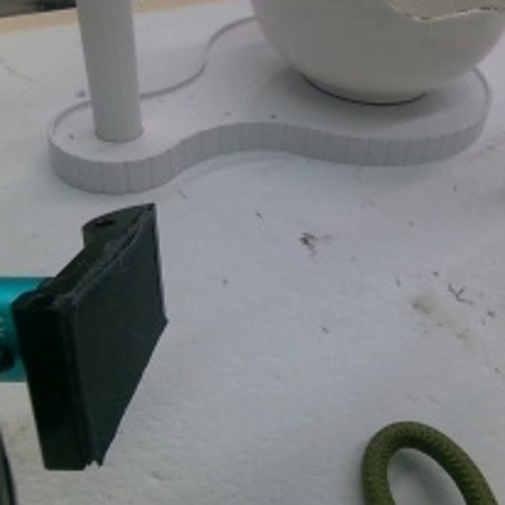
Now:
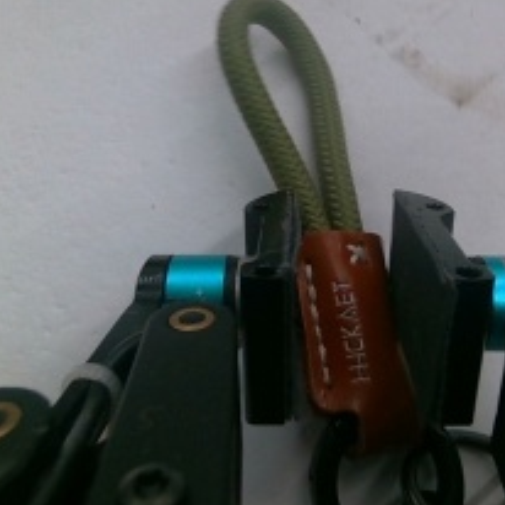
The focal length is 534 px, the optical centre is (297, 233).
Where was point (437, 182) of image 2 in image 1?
out of view
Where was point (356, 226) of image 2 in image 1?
out of view
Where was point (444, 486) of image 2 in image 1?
out of view
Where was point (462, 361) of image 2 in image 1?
on the gripper
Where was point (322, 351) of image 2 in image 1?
out of view
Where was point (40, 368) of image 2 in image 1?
out of view
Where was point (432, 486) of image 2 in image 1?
out of view
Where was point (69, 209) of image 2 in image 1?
out of view
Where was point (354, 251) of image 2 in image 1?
out of view
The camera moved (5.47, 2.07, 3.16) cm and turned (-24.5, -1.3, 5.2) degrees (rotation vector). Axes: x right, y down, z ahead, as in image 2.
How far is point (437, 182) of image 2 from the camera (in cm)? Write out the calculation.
Same point in image 1: out of view, so can't triangulate
Estimated depth ≈ 12.6 cm
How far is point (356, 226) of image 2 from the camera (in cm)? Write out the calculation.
Same point in image 1: out of view, so can't triangulate
Estimated depth ≈ 10.1 cm
